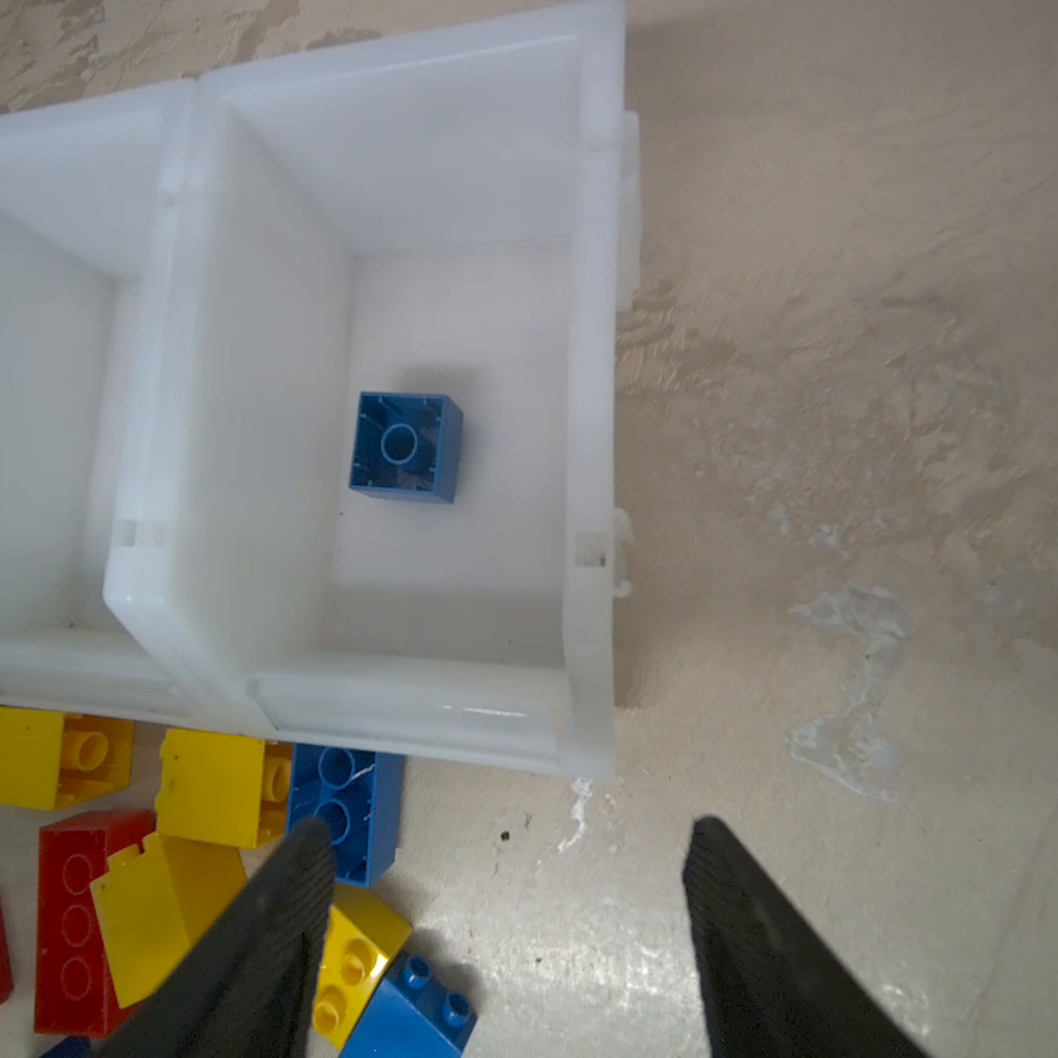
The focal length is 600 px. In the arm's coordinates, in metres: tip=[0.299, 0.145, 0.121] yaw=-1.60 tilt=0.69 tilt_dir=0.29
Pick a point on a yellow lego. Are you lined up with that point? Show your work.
Yellow lego: pixel (52, 758)
Going straight down, the gripper lands at: (578, 775)
Offset right in the picture ≈ -0.192 m
Offset up in the picture ≈ -0.007 m (as if seen from straight overhead; perspective puts the point's pixel above the landing spot)
Picture right, in the arm's axes = (cos(yaw), sin(yaw)) = (cos(-1.60), sin(-1.60)) = (-0.029, -1.000)
Picture up, in the arm's axes = (-sin(yaw), cos(yaw)) = (1.000, -0.029)
Move = offset right · picture right + offset up · picture up = -0.192 · (-0.029, -1.000) + (-0.007) · (1.000, -0.029) = (-0.001, 0.192) m
Target = tip + move = (0.299, 0.145) + (-0.001, 0.192) = (0.298, 0.337) m
Length of the move = √((-0.001)² + 0.192²) = 0.192 m
Lined up (within 0.02 m)? 0.192 ≥ 0.02, so no
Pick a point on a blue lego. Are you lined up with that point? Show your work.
Blue lego: pixel (405, 465)
Going straight down, the gripper lands at: (578, 775)
Offset right in the picture ≈ -0.059 m
Offset up in the picture ≈ 0.087 m
Picture right, in the arm's axes = (cos(yaw), sin(yaw)) = (cos(-1.60), sin(-1.60)) = (-0.029, -1.000)
Picture up, in the arm's axes = (-sin(yaw), cos(yaw)) = (1.000, -0.029)
Move = offset right · picture right + offset up · picture up = -0.059 · (-0.029, -1.000) + 0.087 · (1.000, -0.029) = (0.089, 0.056) m
Target = tip + move = (0.299, 0.145) + (0.089, 0.056) = (0.388, 0.201) m
Length of the move = √(0.089² + 0.056²) = 0.105 m
Lined up (within 0.02 m)? 0.105 ≥ 0.02, so no
